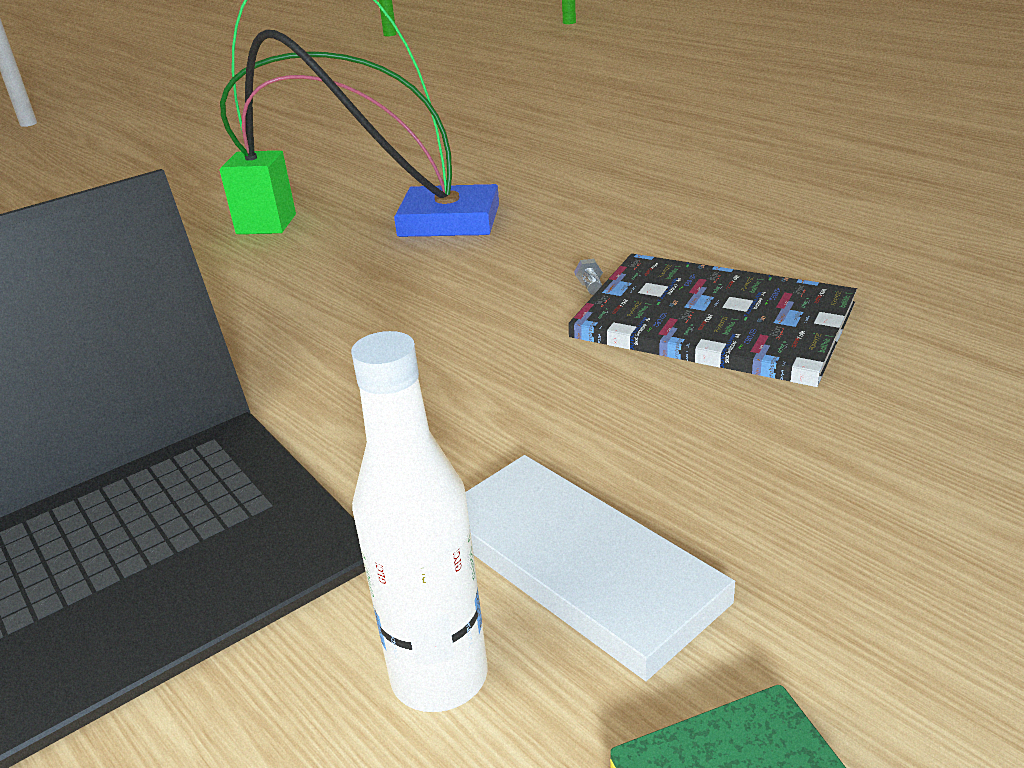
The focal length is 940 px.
Prompt: Estimate the camera's range to the spot at (x=699, y=444).
Response: 74.0 centimetres

Prompt: Can you tell how far the book at pixel (x=718, y=317) is from the camera?
Response: 87.3 centimetres

Prompt: Please report the distance between the lens and the bottle at pixel (x=415, y=536).
Response: 47.3 centimetres

Prompt: Distance of the box at pixel (x=594, y=565) relative to the bolt at pixel (x=589, y=275)?
Response: 41.5 centimetres

